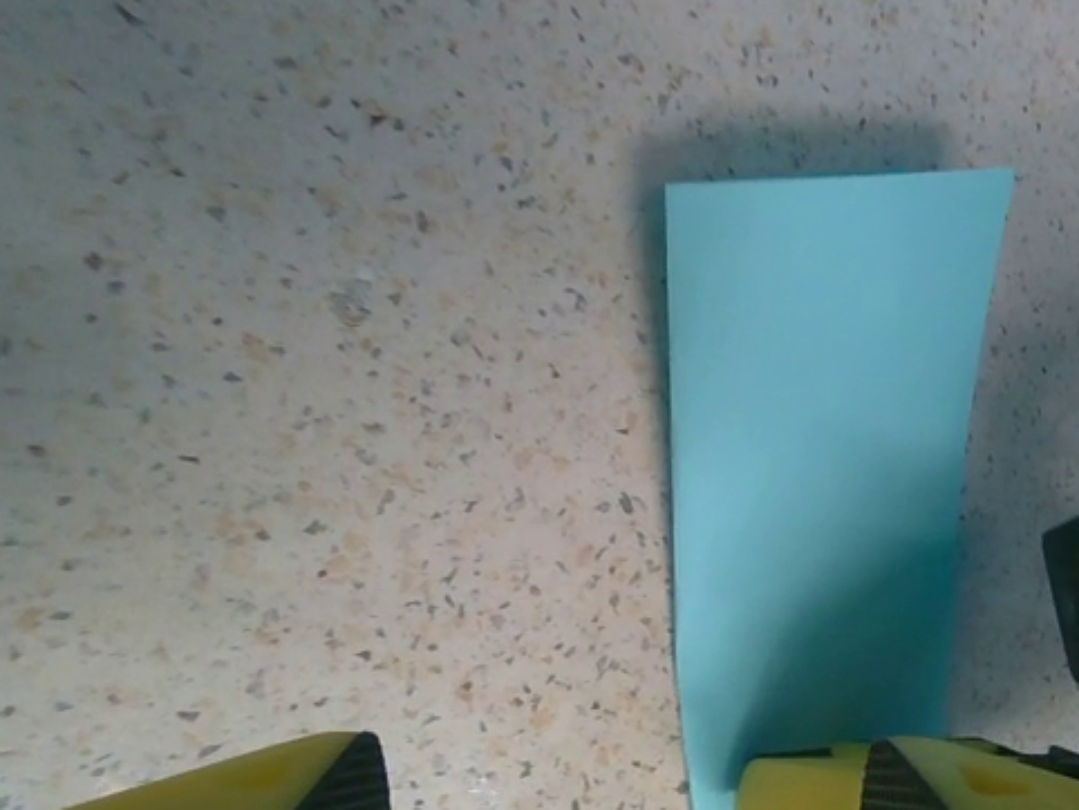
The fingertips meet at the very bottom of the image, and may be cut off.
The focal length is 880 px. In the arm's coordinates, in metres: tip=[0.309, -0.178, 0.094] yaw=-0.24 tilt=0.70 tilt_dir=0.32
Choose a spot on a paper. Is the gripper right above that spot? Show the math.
Paper: at (827, 296)
Spot straight below the gripper: (360, 595)
Error right in the image ≈ 0.116 m
Error up in the image ≈ 0.058 m
Image right, in the arm's axes = (cos(yaw), sin(yaw)) = (cos(-0.24), sin(-0.24)) = (0.971, -0.238)
Image up, in the arm's axes = (-sin(yaw), cos(yaw)) = (0.238, 0.971)
Move = error right × image right + error up × image up = 0.116 × (0.971, -0.238) + 0.058 × (0.238, 0.971) = (0.126, 0.029) m
Goal = tip + move = (0.309, -0.178) + (0.126, 0.029) = (0.435, -0.149) m
Distance to move = √(0.126² + 0.029²) = 0.129 m
Lined up (within 0.02 m)? 0.129 ≥ 0.02, so no
